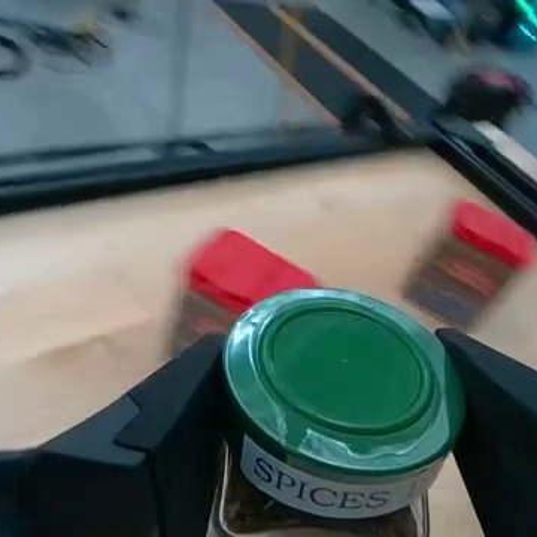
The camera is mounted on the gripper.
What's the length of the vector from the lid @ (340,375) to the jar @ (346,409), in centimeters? 0.7 centimeters
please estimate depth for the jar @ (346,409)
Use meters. 0.079 meters
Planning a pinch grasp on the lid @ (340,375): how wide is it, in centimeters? 4.3 centimeters
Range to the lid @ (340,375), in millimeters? 85 millimeters
